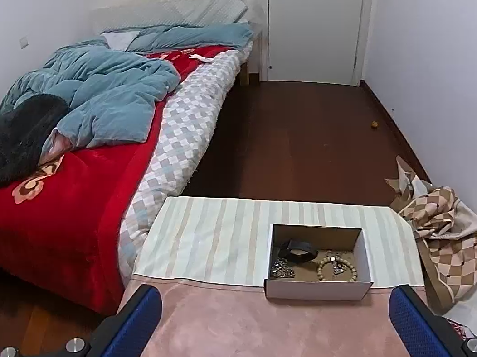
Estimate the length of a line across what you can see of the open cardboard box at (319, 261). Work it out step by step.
Real size ≈ 13.6 cm
Endpoints: (317, 300), (321, 226)
Size in the image = √((321 − 317)² + (300 − 226)²) = 74 px
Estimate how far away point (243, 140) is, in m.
1.62
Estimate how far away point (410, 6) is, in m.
1.23
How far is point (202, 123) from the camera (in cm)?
90.4
